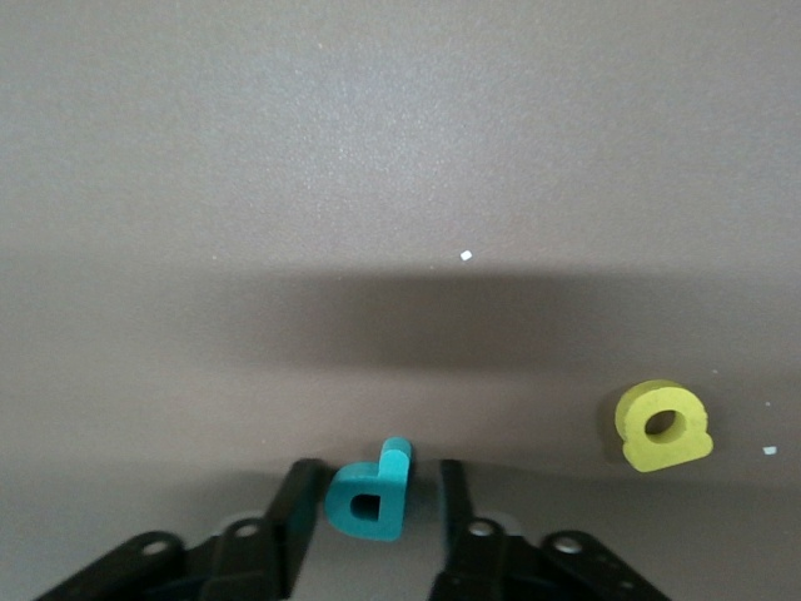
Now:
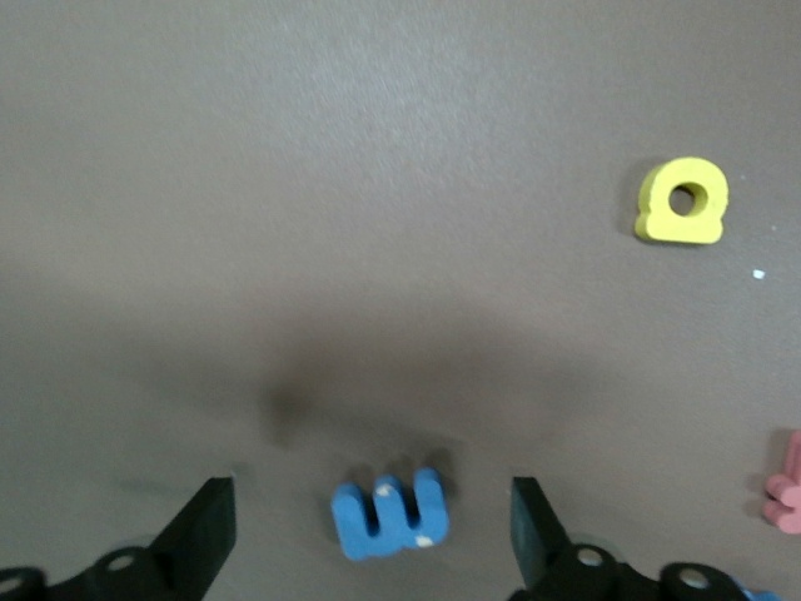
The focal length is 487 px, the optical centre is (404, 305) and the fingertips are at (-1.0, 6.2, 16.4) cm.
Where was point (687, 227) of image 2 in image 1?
[674, 450]
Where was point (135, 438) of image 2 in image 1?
out of view
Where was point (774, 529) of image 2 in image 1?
out of view
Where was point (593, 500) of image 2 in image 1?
out of view
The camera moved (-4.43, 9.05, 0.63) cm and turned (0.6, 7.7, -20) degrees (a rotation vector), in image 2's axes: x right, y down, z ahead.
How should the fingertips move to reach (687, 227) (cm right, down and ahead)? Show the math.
Same point in image 1: (674, 450)
Lens distortion: small
Corrected for the turn = (674, 450) rotated by (-0.6, -7.7, 20) degrees = (534, 516)
Shift in y = 516 − 227 = 289 px
Pixels from centre = 516 − 305 = 211 px
Depth = (focal length × move down − pixels from centre × move ahead) / shift = (487 × 9.05 − 211 × 0.63) / 289 = (4407.35 − 132.93) / 289 = 4274.42 / 289 = 14.8 cm
Right of the camera = (x − centre x) × depth / focal length = (687 − 404) × 14.8 / 487 = 8.6 cm
Down from the camera = (y − centre y) × depth / focal length = (227 − 305) × 14.8 / 487 = -2.4 cm
Offset = (right, down, depth) − fingertips = (8.6, -2.4, 14.8) − (-1.0, 6.2, 16.4) = (9.6, -8.6, -1.6) cm
Would closing now pinch that exact spot? no
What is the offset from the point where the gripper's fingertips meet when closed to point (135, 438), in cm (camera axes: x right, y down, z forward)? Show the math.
Same point in image 1: out of view, so can't triangulate
Estimated depth ≈ 16.2 cm
Right of the camera = (x − centre x) × depth / focal length = (135 − 404) × 16.2 / 487 = -8.9 cm
Down from the camera = (y − centre y) × depth / focal length = (438 − 305) × 16.2 / 487 = 4.4 cm
Offset = (right, down, depth) − fingertips = (-8.9, 4.4, 16.2) − (-1.0, 6.2, 16.4) = (-7.9, -1.8, -0.2) cm
Would closing now pinch that exact spot? no
